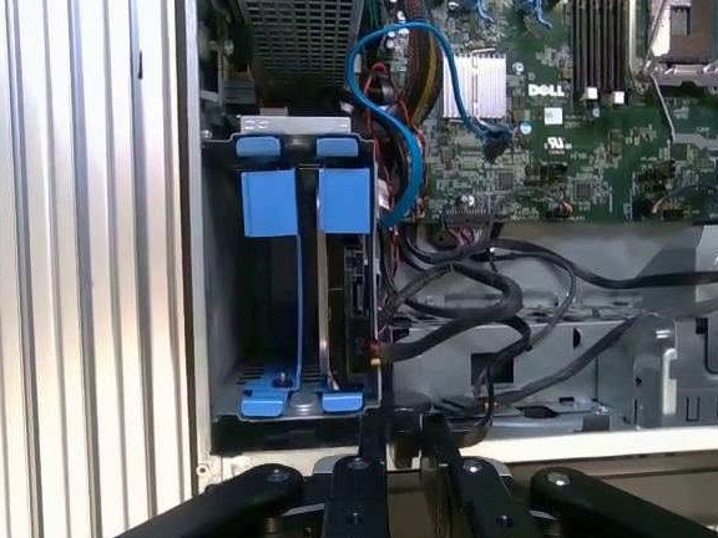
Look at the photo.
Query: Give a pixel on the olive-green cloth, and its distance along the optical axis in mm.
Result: I'd need a view that shows the olive-green cloth, and this one doesn't.
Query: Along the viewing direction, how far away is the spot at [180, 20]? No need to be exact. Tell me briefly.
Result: Relative to the camera, the spot at [180, 20] sits at a depth of 186mm.
